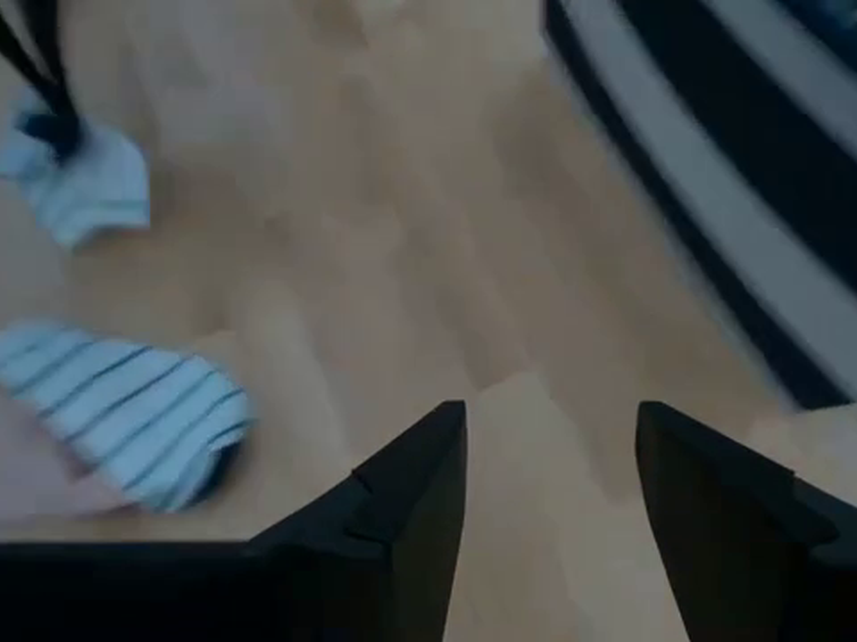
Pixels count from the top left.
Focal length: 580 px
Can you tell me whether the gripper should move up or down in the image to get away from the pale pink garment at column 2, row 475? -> up
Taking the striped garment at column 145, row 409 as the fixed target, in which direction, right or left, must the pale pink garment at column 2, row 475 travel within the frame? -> right
